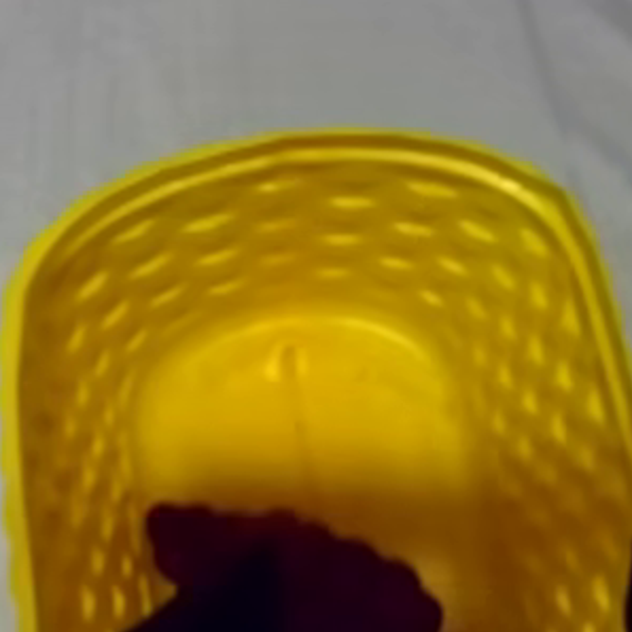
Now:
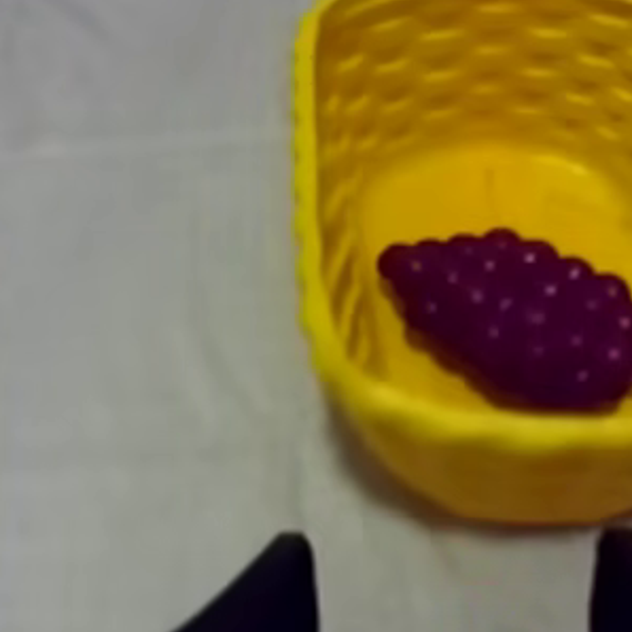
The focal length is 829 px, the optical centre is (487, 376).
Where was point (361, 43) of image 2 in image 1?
[103, 260]
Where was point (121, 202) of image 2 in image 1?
out of view
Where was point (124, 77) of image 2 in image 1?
out of view
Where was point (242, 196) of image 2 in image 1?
hidden
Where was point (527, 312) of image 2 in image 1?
[311, 619]
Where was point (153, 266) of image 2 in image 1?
out of view
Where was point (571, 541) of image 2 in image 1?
out of view
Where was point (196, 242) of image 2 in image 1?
out of view
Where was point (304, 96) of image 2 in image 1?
[10, 454]
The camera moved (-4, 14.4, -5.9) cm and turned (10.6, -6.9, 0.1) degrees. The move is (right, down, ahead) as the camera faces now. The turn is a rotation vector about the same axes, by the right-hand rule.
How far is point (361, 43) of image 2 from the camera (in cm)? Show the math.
In image 1: (103, 260)
Lens distortion: too large to triangulate
Estimated depth ≈ 31.2 cm
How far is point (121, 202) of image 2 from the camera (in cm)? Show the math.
In image 1: out of view, so can't triangulate
Estimated depth ≈ 35.7 cm
